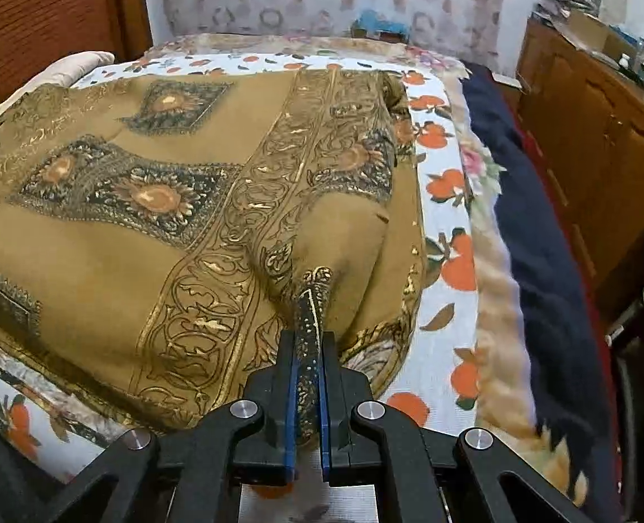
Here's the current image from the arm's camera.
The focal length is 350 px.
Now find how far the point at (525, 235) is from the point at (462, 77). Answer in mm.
809 mm

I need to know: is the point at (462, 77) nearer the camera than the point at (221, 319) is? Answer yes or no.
no

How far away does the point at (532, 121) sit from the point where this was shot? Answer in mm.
1551 mm

